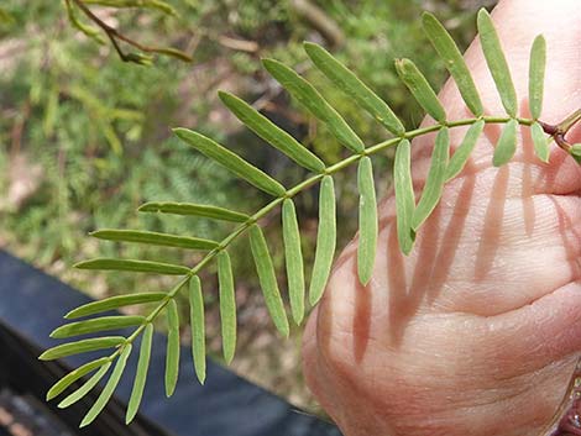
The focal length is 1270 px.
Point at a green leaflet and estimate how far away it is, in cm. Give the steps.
Position in the image: (324, 241)
Opposite edges: (313, 305), (330, 177)
Span in pixels = √((330 - 313)² + (305 - 177)²) = 129 px
True span ≈ 2.1 cm
Depth = focal length × true span / span in pixels = 1270 × 2.1 / 129 = 20.7 cm
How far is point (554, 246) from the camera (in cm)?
20.1
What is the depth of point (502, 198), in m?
0.20
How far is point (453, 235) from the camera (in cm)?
20.0
